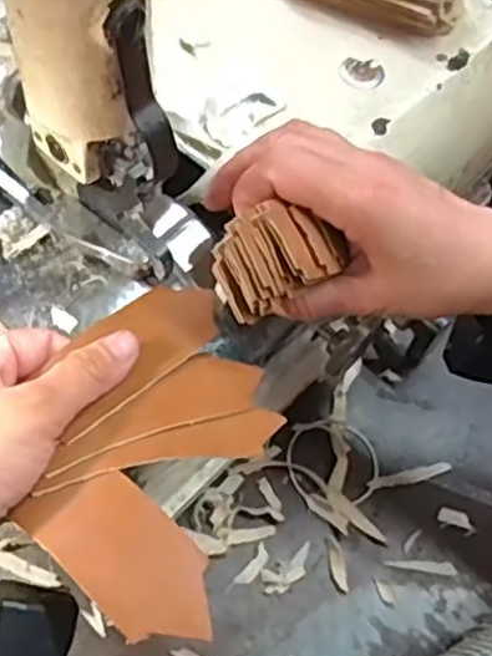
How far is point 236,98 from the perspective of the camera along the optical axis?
1.363 ft

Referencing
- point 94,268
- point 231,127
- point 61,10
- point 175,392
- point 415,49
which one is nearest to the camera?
point 61,10

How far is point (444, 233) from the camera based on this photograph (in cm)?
32.8

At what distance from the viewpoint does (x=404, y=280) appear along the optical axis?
0.332 m

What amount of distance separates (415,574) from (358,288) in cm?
19.5

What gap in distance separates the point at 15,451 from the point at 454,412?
310 millimetres

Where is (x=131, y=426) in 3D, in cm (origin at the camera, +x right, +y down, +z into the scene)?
(-4.4, 3.8, 29.8)

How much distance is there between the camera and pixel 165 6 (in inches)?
17.51

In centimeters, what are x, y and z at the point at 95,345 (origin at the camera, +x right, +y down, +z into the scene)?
(-6.0, 0.7, 30.7)

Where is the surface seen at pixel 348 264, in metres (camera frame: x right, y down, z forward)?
(0.045, -0.028, 0.345)

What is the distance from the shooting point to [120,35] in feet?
0.822

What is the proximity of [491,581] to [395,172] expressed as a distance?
0.250 meters

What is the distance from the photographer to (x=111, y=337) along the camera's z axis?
31.3 centimetres

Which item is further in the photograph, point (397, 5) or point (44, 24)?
point (397, 5)

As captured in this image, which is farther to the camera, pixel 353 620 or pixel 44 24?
pixel 353 620

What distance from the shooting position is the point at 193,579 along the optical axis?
0.860ft

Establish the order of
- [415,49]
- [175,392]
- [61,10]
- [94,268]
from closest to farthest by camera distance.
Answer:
[61,10] < [175,392] < [94,268] < [415,49]

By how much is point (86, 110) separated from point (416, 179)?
5.62 inches

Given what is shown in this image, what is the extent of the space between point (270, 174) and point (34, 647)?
0.202 m

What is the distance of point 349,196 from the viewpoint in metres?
0.321

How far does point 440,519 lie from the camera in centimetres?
46.0

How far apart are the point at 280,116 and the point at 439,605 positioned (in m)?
0.283

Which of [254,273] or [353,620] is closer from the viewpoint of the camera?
[254,273]
